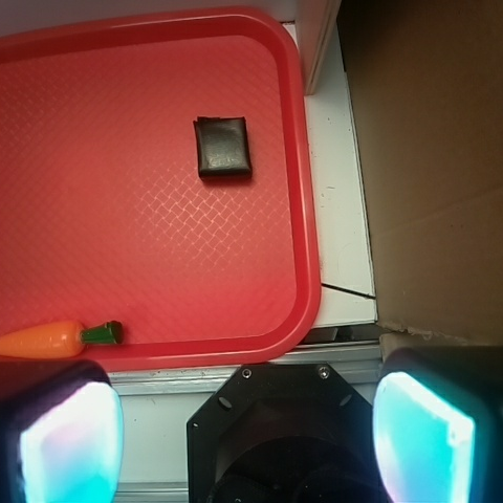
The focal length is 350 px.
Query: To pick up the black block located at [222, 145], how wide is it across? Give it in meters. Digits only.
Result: 0.044
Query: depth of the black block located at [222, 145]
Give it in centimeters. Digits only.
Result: 30.2
